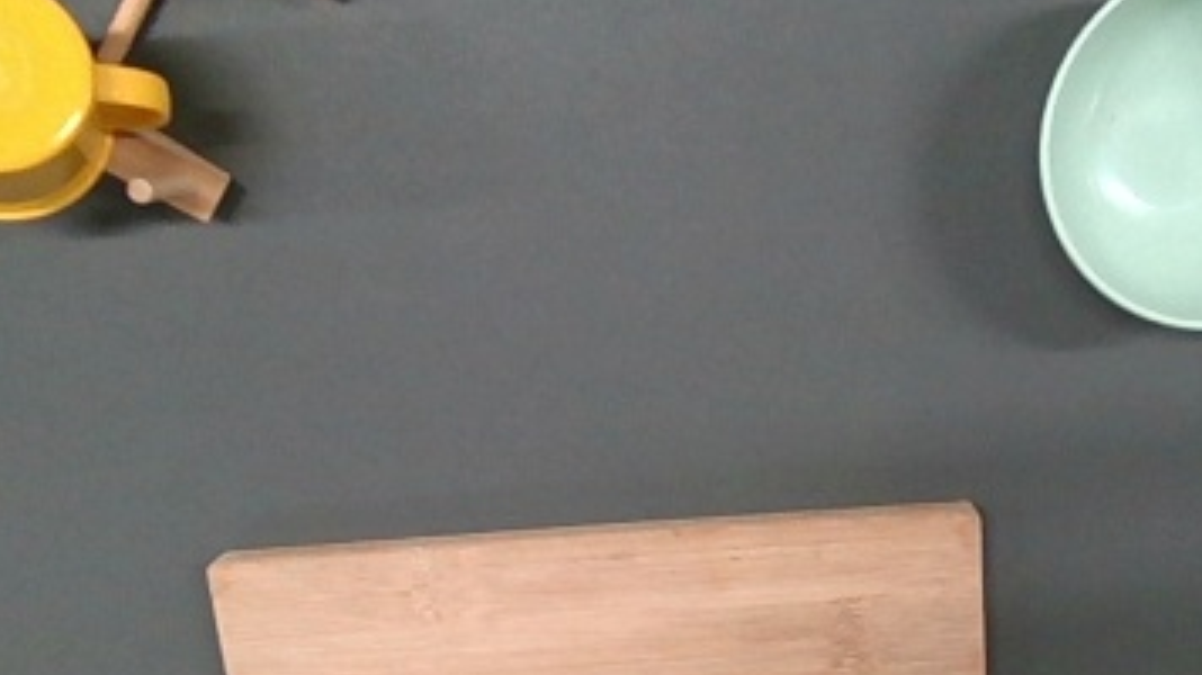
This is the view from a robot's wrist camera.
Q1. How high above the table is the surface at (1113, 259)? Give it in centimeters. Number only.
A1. 2.3

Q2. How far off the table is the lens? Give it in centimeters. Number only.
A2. 54.3

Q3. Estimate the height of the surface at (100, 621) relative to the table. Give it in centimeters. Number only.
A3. 0.0

